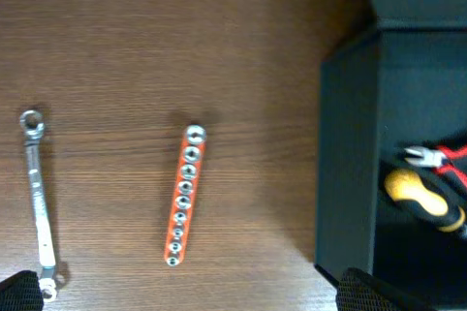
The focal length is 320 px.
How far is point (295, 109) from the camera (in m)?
0.273
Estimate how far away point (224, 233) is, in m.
0.282
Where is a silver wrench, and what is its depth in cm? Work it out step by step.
Location: (32, 124)
Edges: (30, 109), (53, 300)
Span in the image = √((53 − 30)² + (300 − 109)²) = 192 px
True span ≈ 16.9 cm
Distance from the camera = focal length × true span / span in the image = 320 × 16.9 / 192 = 28.2 cm
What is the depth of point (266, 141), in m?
0.275
